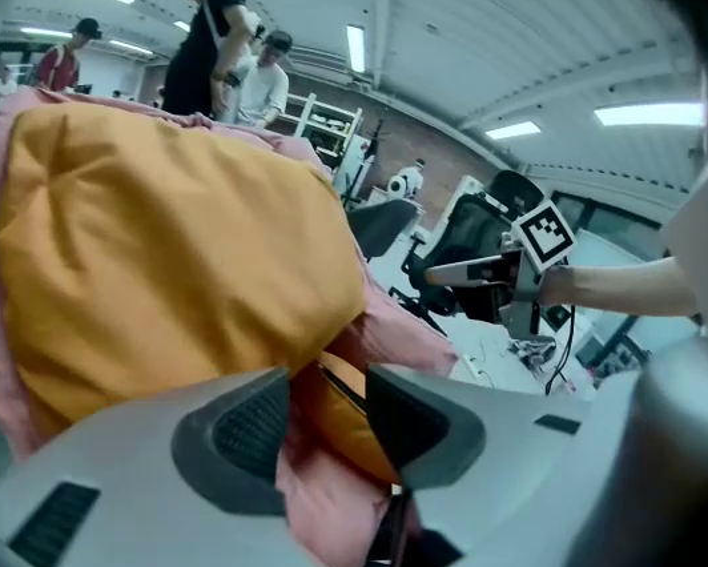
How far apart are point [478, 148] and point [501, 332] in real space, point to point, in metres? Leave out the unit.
3.58

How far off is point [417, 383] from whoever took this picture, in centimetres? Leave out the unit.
9

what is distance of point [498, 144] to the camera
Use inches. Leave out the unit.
125

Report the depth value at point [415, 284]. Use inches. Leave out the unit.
51

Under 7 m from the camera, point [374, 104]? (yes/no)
Yes.

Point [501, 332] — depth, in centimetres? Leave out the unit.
230

